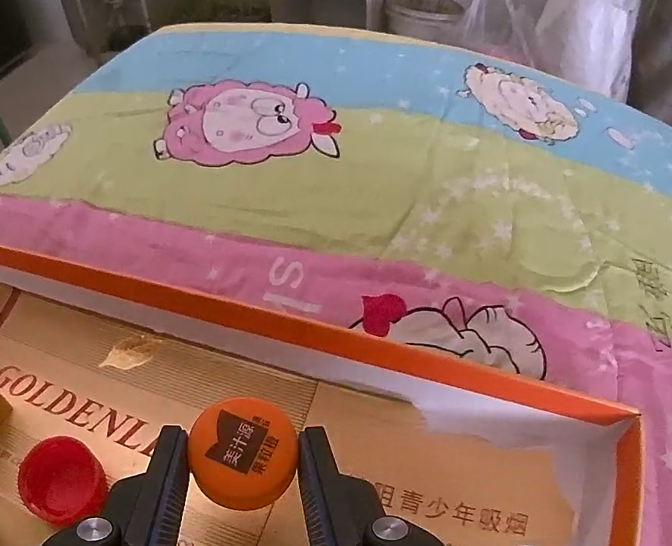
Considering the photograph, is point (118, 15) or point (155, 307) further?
point (118, 15)

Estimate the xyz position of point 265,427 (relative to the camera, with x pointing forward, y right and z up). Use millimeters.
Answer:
(116, -18, -40)

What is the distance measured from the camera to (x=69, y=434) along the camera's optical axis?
0.468ft

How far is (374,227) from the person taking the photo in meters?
0.219

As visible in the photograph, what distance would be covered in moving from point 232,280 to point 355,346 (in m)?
0.074

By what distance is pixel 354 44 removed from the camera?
364 mm

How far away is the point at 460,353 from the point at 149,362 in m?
0.120

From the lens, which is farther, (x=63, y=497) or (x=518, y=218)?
(x=518, y=218)

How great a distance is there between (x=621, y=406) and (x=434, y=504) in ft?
0.232

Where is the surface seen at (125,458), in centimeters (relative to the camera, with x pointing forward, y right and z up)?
(13.9, -7.1, -6.4)

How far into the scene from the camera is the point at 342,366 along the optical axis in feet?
0.504

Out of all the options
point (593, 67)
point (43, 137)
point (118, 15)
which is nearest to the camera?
point (43, 137)

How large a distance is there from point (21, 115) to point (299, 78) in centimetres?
186.8

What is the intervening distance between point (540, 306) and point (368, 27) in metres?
1.439

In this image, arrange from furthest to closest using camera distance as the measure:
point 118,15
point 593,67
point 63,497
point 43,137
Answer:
point 118,15, point 593,67, point 43,137, point 63,497

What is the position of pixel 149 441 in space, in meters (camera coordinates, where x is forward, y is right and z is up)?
(0.145, -0.063, -0.058)

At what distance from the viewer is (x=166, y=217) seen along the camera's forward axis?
8.73 inches

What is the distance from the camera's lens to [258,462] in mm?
109

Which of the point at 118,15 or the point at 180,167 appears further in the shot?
the point at 118,15

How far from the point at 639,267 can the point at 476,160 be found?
11.2cm

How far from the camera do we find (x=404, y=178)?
0.245 metres

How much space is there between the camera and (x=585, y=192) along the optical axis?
25.3 cm

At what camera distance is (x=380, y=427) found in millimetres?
153
